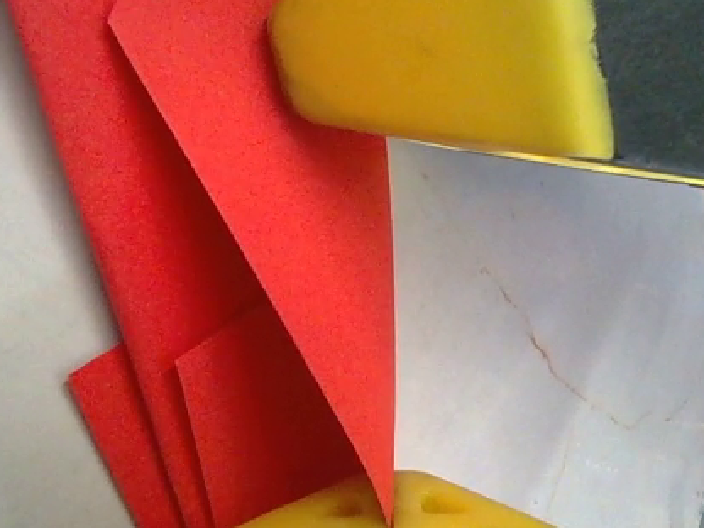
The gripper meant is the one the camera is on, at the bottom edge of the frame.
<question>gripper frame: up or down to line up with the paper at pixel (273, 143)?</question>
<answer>Go up.</answer>
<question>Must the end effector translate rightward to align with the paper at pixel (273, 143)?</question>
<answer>no</answer>
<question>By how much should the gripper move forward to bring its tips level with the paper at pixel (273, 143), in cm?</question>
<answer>Close to 1.1cm.</answer>
